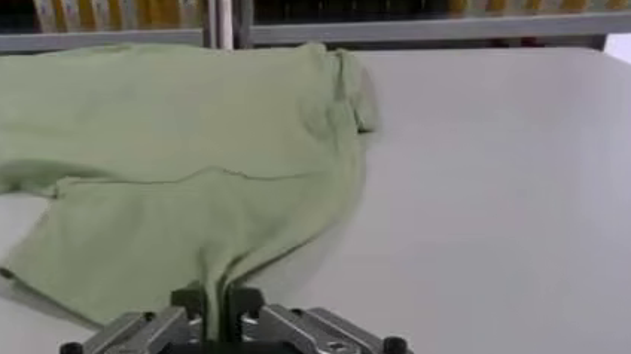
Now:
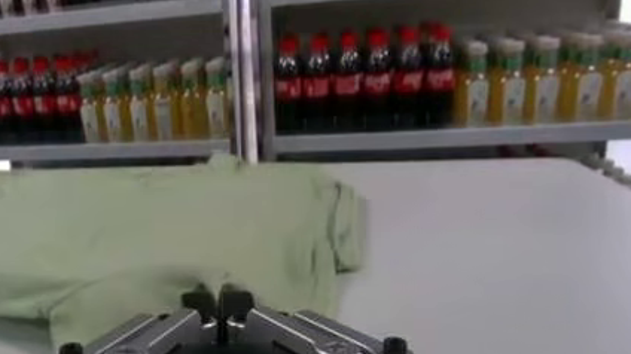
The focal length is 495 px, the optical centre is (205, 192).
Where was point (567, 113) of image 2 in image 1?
[576, 2]
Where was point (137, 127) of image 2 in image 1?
[98, 13]
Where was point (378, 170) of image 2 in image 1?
[373, 60]
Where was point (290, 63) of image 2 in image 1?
out of view
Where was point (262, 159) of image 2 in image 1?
[238, 51]
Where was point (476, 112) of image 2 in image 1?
out of view
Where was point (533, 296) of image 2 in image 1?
[569, 214]
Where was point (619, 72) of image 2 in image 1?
out of view
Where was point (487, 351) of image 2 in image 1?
[519, 287]
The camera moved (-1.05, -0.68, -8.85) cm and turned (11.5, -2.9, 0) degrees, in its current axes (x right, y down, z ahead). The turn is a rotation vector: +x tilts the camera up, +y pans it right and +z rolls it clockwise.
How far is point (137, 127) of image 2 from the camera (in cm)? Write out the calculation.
Same point in image 1: (98, 13)
Lens distortion: small
With the camera's turn undone = (98, 13) rotated by (-11.5, 2.9, 0) degrees = (129, 120)
Shift in x = 129 - 137 = -8 px, too small to triangulate
Estimated depth: about 135.7 cm
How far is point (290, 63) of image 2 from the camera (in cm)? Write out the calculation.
Same point in image 1: out of view, so can't triangulate
Estimated depth: about 122.2 cm
